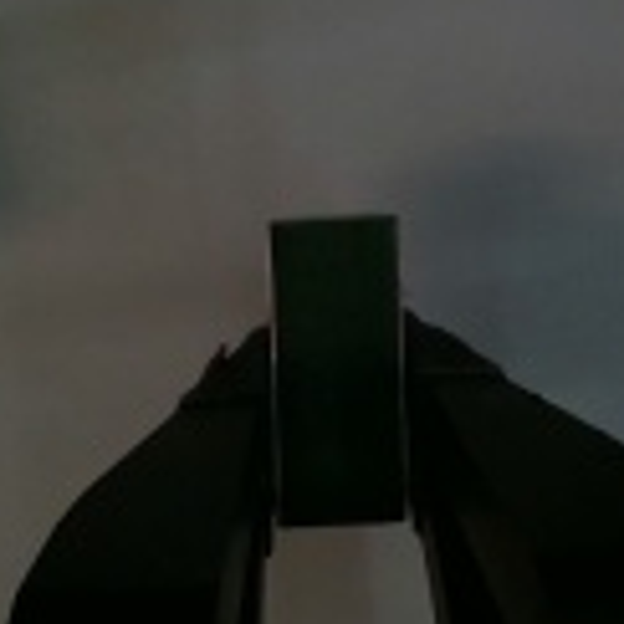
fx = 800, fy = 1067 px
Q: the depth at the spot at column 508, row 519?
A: Roughly 8.5 centimetres.
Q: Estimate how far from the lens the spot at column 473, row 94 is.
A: Roughly 18.7 centimetres.
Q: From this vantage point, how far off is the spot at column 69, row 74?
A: Roughly 19.4 centimetres.
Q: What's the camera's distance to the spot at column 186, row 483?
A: Roughly 9.2 centimetres.
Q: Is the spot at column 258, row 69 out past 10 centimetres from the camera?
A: Yes.
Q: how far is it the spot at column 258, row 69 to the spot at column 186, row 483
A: Roughly 11.5 centimetres.
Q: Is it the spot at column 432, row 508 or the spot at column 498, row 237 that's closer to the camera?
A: The spot at column 432, row 508.
